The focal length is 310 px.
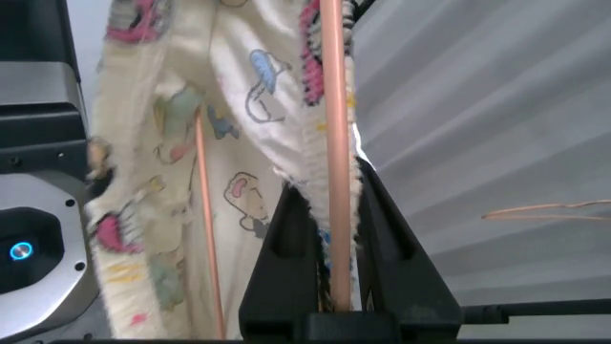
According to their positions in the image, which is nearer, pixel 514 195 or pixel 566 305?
pixel 566 305

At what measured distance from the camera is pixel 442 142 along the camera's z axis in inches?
50.63

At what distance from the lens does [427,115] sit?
132.7cm

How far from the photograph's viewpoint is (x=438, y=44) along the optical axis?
4.051ft

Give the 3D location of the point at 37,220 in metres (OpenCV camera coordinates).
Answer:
(-0.257, 0.048, 0.295)

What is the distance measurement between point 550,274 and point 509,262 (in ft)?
0.414

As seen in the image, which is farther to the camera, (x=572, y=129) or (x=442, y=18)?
(x=442, y=18)

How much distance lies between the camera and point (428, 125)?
52.55 inches

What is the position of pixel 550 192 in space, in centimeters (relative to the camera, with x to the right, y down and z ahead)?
(81.8, 7.2, 99.7)

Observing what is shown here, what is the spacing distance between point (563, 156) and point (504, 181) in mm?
197

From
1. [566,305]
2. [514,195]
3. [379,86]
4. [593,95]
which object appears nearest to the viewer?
[566,305]

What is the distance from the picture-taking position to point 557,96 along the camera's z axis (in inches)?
37.55

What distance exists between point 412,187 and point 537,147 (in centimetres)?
52.5

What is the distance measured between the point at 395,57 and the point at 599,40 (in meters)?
0.690

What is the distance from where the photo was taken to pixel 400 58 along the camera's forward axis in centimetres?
137.1

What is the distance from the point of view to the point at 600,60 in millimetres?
860

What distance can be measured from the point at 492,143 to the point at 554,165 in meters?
0.205

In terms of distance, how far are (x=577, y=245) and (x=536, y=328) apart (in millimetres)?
356

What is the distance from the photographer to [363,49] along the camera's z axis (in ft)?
5.055

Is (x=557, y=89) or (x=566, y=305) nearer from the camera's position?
(x=566, y=305)

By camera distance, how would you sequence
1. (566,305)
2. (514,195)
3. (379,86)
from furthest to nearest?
(379,86), (514,195), (566,305)

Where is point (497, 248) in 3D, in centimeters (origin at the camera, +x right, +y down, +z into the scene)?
(74.0, 29.6, 115.0)

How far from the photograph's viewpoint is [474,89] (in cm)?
115.5
